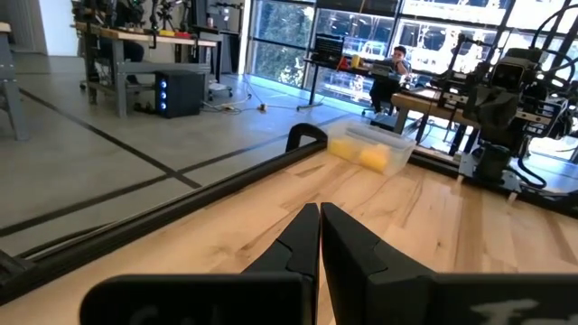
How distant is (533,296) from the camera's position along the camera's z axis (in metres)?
0.035

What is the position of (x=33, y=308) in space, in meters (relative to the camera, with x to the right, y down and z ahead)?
(-0.215, 0.119, 0.242)

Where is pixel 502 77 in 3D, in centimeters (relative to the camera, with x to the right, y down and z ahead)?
(36.8, -15.5, 50.7)

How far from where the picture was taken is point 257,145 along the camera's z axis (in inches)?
114.77

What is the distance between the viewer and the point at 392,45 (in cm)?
421.7

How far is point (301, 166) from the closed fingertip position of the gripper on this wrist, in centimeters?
49.6

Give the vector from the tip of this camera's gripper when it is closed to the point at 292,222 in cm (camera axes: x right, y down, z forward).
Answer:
(-1.0, -0.2, -2.3)

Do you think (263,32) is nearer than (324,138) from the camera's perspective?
No

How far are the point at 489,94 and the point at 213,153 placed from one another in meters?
2.338

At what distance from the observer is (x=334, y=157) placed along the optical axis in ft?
2.258

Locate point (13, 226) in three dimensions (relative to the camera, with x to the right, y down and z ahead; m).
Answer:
(-1.369, 0.299, 1.428)

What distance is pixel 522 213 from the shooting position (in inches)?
22.62

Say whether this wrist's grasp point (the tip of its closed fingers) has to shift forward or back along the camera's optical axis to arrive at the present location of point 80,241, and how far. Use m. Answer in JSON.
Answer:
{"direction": "forward", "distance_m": 0.188}

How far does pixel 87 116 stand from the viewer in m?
2.879

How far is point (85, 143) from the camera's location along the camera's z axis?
2.373 m

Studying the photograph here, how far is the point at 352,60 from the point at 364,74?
0.522 m

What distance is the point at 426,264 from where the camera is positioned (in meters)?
0.381

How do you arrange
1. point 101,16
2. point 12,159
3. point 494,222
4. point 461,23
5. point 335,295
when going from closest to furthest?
point 335,295, point 494,222, point 12,159, point 101,16, point 461,23

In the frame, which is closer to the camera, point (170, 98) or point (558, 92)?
point (558, 92)

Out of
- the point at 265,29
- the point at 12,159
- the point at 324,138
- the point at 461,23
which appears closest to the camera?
the point at 324,138

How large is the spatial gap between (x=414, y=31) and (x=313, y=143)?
4133mm

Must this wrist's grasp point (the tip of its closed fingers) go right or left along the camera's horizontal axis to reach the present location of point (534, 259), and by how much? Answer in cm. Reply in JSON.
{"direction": "right", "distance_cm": 35.3}

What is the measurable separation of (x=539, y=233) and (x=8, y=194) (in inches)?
91.93

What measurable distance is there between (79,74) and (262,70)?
2.855 m

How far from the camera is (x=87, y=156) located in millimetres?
2179

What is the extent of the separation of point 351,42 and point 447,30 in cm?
131.3
